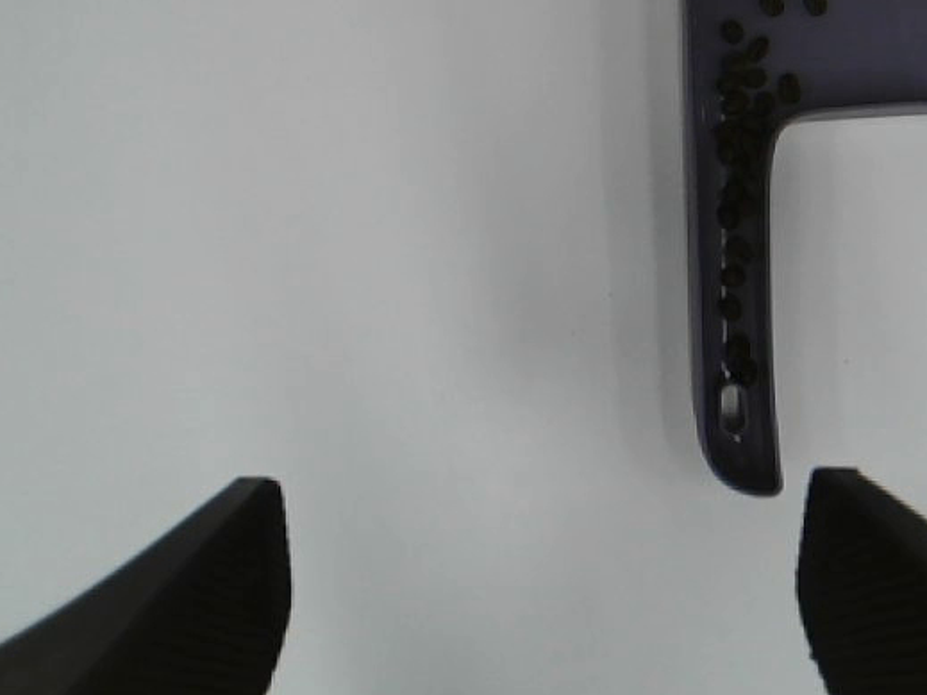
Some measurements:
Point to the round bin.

This photo doesn't show any round bin.

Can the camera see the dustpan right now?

yes

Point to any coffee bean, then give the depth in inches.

(759, 106), 13.2 inches

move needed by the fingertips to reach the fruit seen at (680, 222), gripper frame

The camera can't see the fruit from here.

